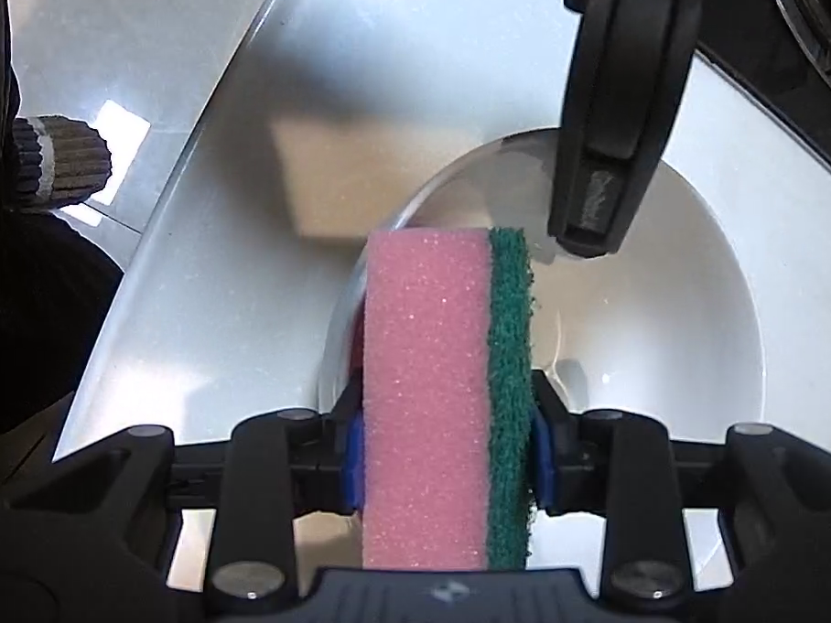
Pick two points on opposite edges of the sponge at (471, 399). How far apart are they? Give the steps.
Physical span ≈ 3.0 cm
Opposite edges: (363, 399), (532, 399)
Span in the image = 532 - 363 = 169 px
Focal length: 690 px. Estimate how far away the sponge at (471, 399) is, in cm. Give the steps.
Distance from the camera = focal length × physical span / span in the image = 690 × 3.0 / 169 = 12.2 cm
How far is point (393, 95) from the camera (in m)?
0.272
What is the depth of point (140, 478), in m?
0.075
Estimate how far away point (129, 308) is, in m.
0.213
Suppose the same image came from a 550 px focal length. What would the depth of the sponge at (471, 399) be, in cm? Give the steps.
Distance from the camera = focal length × physical span / span in the image = 550 × 3.0 / 169 = 9.8 cm
